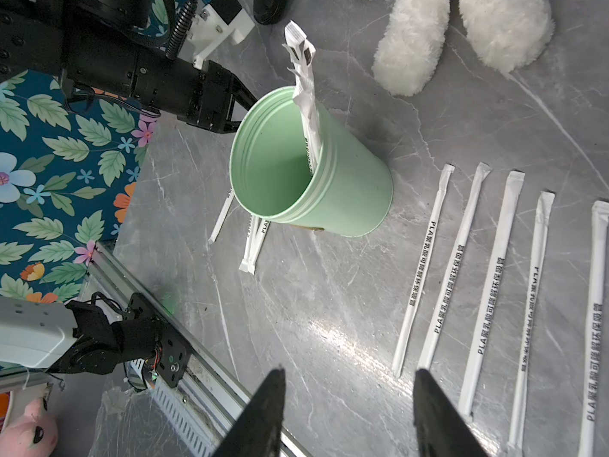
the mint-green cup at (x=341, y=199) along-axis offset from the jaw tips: 17.7 centimetres.
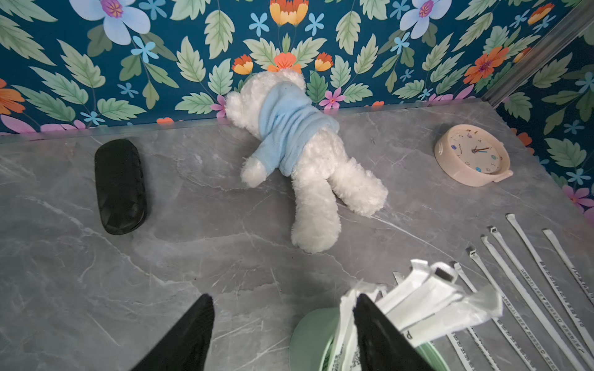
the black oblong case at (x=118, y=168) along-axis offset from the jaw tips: 24.8 centimetres.
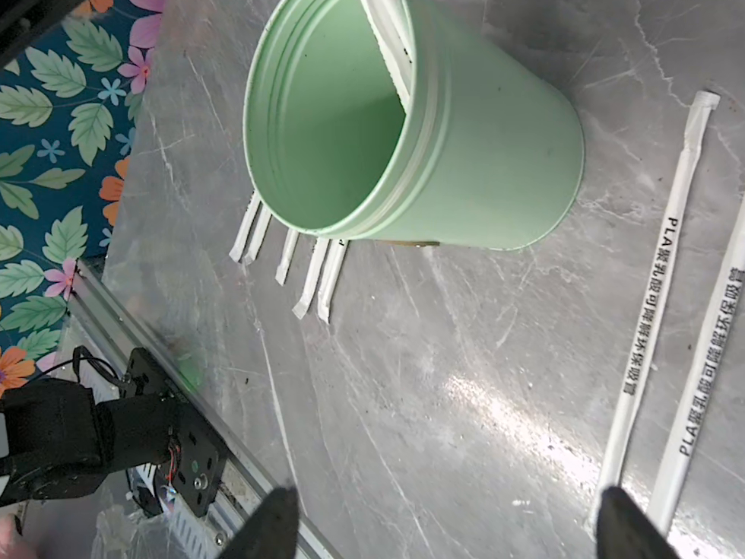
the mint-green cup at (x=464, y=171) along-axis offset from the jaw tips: 13.5 centimetres.
